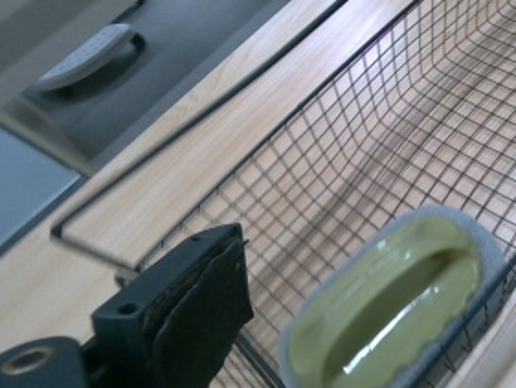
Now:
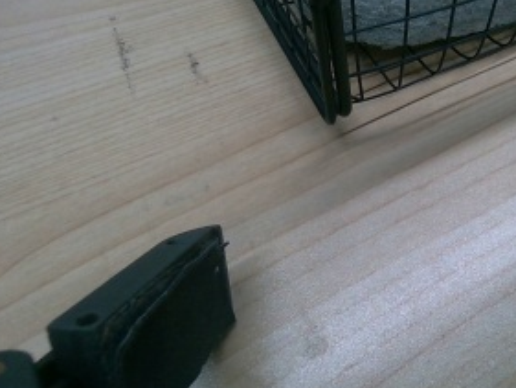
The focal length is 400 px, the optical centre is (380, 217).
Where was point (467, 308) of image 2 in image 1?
out of view
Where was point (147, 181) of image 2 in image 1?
out of view
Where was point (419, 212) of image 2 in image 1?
out of view
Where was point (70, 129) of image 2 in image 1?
out of view
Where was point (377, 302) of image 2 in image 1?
out of view
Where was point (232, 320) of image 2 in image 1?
on the gripper
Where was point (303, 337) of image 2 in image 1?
out of view
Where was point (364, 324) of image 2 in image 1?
out of view
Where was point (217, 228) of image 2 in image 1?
on the gripper
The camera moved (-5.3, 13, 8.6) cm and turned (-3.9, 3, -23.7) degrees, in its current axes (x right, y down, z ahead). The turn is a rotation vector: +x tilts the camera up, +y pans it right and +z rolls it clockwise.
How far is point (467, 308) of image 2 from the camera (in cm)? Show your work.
Same point in image 1: out of view, so can't triangulate
Depth ≈ 9.9 cm
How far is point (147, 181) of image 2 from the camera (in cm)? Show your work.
Same point in image 1: out of view, so can't triangulate
Depth ≈ 11.6 cm
